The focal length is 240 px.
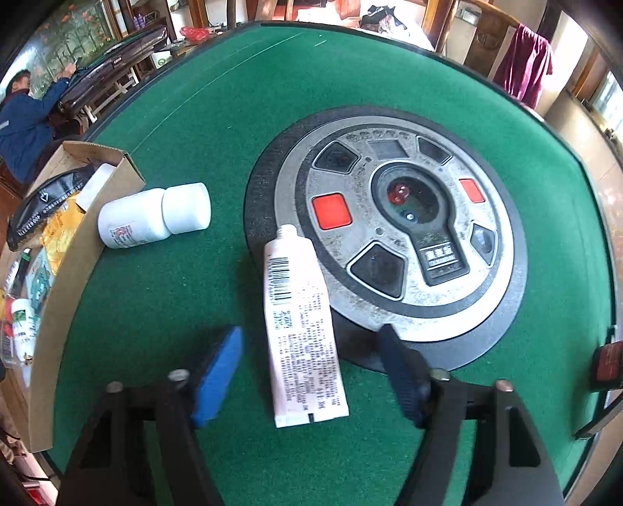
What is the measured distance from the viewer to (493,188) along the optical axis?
157 mm

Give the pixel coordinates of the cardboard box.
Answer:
[74,273]

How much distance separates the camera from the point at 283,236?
0.124 metres

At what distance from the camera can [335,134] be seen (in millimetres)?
171

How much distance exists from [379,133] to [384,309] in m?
0.142

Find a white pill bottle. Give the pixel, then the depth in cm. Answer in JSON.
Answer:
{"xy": [152, 220], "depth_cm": 12.1}

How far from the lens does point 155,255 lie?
0.133 metres

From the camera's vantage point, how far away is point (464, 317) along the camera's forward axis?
120 mm

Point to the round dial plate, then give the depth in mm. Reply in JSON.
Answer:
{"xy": [389, 241], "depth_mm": 137}

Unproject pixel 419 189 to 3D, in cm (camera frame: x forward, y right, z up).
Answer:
(15.2, 7.9, 4.9)

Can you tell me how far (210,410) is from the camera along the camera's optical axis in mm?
70

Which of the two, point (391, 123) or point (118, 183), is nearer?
point (118, 183)

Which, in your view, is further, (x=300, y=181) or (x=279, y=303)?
(x=300, y=181)

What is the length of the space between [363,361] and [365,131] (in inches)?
6.69

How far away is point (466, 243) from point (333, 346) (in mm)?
113

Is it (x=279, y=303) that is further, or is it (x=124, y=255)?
(x=124, y=255)

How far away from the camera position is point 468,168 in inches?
6.45

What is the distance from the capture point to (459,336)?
115 millimetres

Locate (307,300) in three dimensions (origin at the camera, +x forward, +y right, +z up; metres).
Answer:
(0.113, -0.001, -0.019)

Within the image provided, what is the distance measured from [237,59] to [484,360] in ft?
1.418

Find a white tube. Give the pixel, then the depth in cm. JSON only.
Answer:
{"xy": [300, 331], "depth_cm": 10.8}
